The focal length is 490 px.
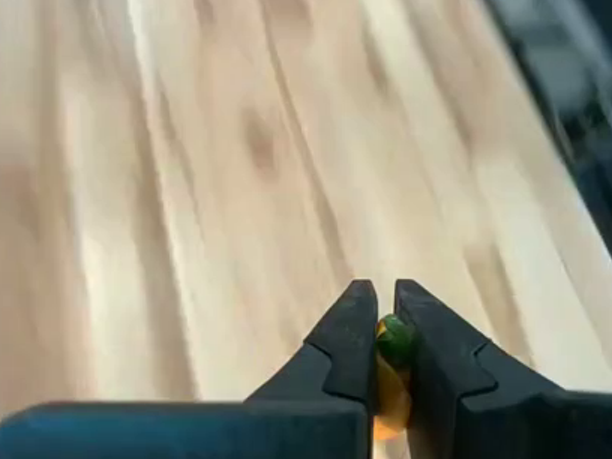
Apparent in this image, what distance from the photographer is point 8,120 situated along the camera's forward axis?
27.4cm

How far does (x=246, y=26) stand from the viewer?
1.152 feet

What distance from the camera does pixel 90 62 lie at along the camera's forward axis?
0.304m

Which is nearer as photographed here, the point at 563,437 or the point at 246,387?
the point at 563,437

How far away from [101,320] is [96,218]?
0.055m

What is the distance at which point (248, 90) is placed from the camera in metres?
0.327

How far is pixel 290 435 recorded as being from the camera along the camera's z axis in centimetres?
3.6

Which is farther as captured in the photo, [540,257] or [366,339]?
[540,257]

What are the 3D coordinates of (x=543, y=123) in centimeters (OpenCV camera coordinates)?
(20.3, -9.0, 39.7)

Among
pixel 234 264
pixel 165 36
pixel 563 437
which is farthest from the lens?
pixel 165 36

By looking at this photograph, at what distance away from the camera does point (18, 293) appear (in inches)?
9.43

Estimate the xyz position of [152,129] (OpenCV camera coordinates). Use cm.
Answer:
(-9.1, -6.0, 29.5)

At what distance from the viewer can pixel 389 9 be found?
0.403 meters

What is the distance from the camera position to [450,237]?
32.2 centimetres

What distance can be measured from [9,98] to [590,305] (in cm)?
39.0

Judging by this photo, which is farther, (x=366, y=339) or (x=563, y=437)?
(x=366, y=339)

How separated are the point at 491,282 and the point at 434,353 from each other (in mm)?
268

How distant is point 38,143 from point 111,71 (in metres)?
0.065

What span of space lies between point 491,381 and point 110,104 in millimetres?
288

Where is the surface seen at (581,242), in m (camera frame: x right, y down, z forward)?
(0.209, 0.010, 0.353)

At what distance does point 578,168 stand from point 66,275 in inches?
14.33

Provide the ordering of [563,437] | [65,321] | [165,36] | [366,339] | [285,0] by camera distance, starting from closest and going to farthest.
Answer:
[563,437]
[366,339]
[65,321]
[165,36]
[285,0]

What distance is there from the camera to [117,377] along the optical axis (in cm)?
23.6
